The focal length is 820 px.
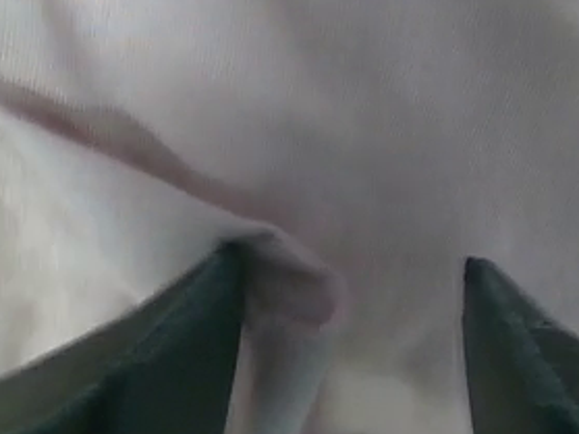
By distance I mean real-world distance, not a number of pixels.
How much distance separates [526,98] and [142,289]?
8.1cm

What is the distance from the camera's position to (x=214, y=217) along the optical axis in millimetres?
153

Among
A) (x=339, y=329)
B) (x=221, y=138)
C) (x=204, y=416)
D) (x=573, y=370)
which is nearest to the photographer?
(x=573, y=370)

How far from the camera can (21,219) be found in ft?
0.503

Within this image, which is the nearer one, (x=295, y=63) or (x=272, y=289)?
(x=295, y=63)

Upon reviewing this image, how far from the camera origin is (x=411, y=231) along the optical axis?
0.155m

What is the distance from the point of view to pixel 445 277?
160 mm

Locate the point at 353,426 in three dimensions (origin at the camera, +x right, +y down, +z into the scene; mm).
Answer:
(14, 46, 180)

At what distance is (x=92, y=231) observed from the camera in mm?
155

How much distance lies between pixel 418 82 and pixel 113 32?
5.2cm

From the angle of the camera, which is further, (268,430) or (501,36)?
(268,430)

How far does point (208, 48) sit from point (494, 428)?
76 mm

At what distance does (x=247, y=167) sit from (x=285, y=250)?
0.71 inches

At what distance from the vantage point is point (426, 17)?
132 millimetres

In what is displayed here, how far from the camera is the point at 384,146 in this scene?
5.72 inches

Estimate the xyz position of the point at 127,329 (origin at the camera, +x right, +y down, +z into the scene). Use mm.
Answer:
(-20, 14, 108)

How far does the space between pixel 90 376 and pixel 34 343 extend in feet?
0.266

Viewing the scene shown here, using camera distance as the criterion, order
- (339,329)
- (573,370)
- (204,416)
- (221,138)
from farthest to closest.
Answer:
1. (339,329)
2. (221,138)
3. (204,416)
4. (573,370)

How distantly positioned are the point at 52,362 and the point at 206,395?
31 mm

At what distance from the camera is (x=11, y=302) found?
163 mm

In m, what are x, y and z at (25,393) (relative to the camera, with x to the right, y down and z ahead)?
(-0.026, 0.018, 0.087)

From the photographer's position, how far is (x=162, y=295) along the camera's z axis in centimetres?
12.3

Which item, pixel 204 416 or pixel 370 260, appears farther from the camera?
pixel 370 260
